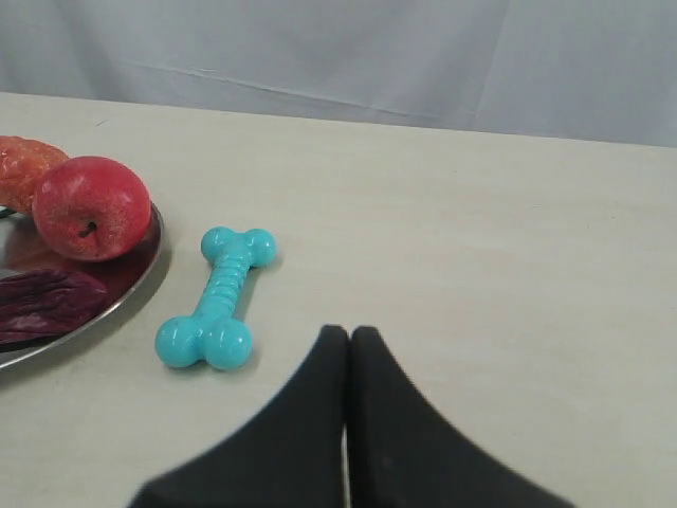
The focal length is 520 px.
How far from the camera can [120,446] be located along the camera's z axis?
29.2 centimetres

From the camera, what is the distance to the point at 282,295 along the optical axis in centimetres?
39.6

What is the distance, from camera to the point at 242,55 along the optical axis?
1.054 meters

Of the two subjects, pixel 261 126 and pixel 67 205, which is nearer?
pixel 67 205

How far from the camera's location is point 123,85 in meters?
1.092

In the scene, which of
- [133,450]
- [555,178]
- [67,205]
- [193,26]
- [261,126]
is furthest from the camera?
[193,26]

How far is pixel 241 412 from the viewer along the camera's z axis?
12.24 inches

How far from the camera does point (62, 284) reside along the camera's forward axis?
0.350 meters

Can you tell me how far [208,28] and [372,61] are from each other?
32.7 cm

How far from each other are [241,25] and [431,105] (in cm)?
40.7

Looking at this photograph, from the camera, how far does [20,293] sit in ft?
1.126

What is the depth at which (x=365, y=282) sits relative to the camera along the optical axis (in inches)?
16.24

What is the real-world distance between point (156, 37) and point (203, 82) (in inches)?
4.69

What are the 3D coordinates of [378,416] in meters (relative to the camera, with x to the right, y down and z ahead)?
(0.006, 0.027, 0.078)

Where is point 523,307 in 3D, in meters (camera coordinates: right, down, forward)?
(0.140, 0.056, 0.394)

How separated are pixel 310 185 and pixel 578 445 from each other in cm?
33.5

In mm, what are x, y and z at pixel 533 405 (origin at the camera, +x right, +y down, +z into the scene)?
(120, 106, 321)

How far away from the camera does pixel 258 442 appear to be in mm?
68

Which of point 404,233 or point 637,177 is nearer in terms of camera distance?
point 404,233

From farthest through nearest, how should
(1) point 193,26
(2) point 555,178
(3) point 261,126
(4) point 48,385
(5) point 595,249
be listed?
(1) point 193,26, (3) point 261,126, (2) point 555,178, (5) point 595,249, (4) point 48,385

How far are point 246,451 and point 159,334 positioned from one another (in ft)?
0.923

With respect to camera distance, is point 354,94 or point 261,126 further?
point 354,94

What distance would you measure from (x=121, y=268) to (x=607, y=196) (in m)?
0.468
